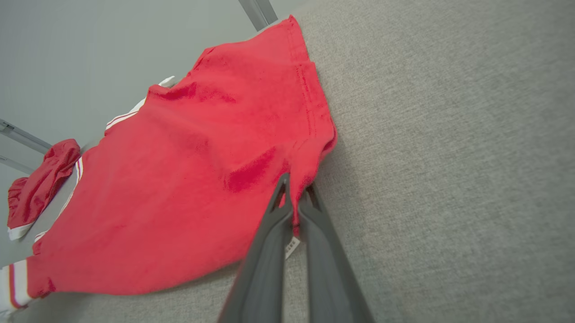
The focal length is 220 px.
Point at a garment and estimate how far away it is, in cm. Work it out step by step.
Pixel: (182, 168)
Opposite edges: (71, 291), (311, 62)
Size in pixels = √((311 - 71)² + (291 - 62)²) = 332 px
Actual size ≈ 30.4 cm
Depth = focal length · actual size / size in pixels = 220 · 30.4 / 332 = 20.1 cm
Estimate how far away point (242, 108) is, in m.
0.21
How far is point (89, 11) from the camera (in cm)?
54.5
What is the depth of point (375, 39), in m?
0.20
